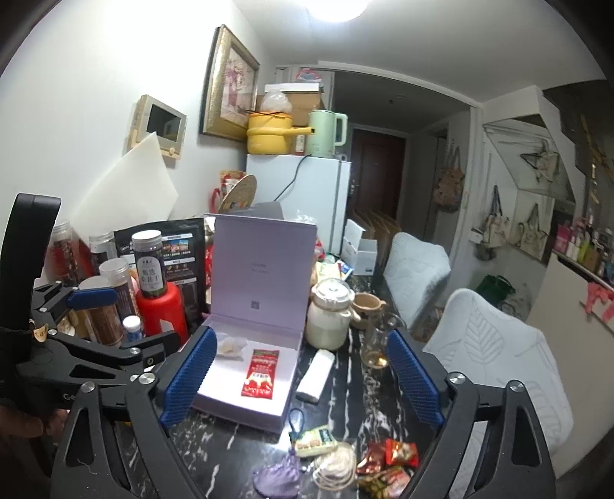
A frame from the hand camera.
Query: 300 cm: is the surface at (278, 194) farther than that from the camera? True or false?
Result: false
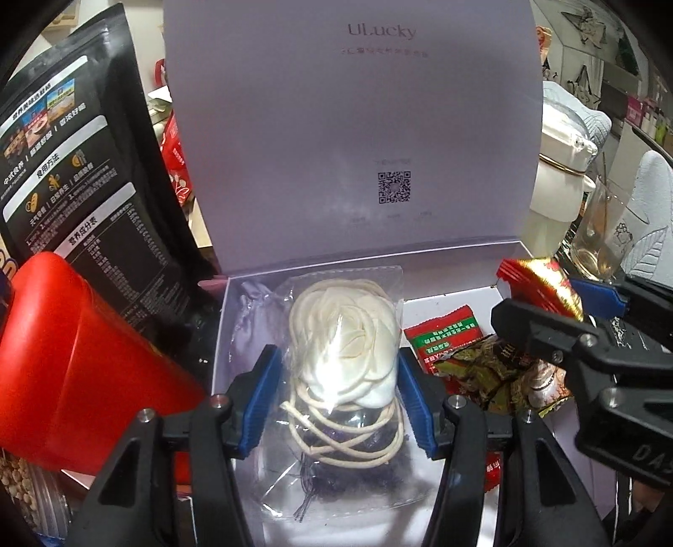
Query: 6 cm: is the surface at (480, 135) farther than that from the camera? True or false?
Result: true
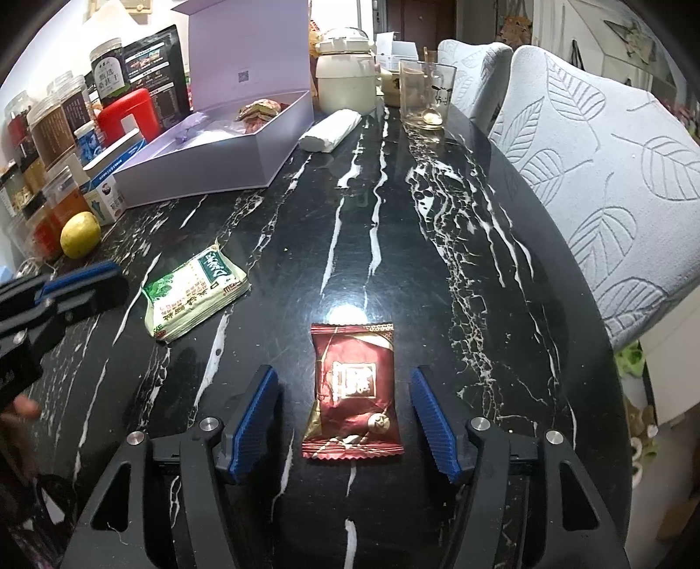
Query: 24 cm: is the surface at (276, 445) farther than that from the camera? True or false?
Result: false
